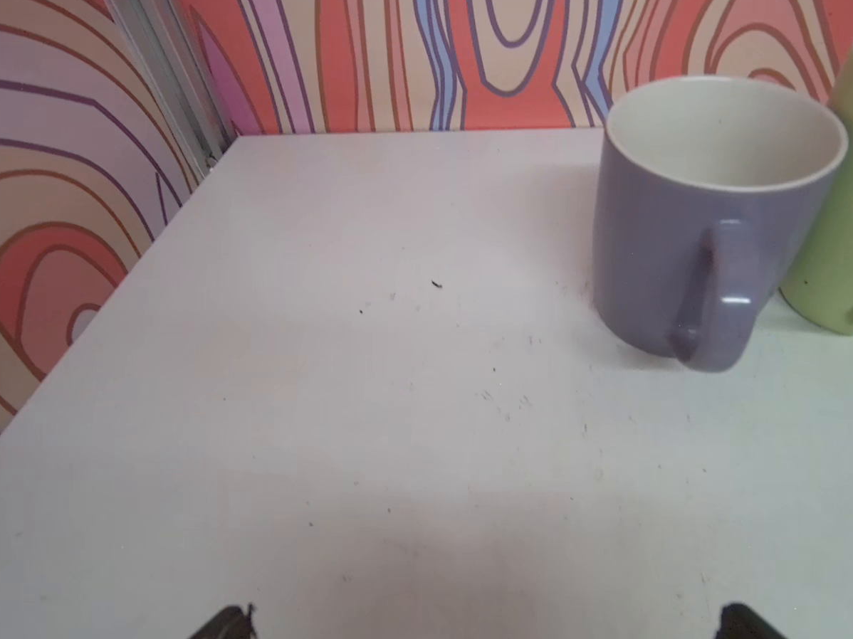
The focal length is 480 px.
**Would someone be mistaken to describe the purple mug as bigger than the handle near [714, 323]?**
no

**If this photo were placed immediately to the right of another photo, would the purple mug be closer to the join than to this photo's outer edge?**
no

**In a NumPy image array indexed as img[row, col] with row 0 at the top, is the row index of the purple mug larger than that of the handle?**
no

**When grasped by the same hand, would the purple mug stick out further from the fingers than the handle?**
yes

